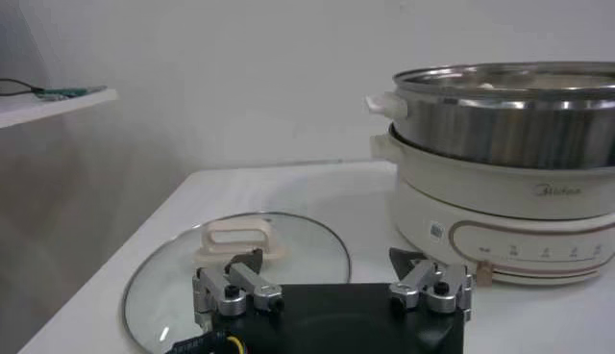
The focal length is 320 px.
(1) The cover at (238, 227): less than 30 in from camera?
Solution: yes
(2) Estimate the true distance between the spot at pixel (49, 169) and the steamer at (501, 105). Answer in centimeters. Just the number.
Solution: 96
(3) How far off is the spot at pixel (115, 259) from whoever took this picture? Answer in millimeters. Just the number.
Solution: 453
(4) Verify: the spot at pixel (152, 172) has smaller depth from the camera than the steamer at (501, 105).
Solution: no
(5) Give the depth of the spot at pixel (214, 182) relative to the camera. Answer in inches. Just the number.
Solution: 27
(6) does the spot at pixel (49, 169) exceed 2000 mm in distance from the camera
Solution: no
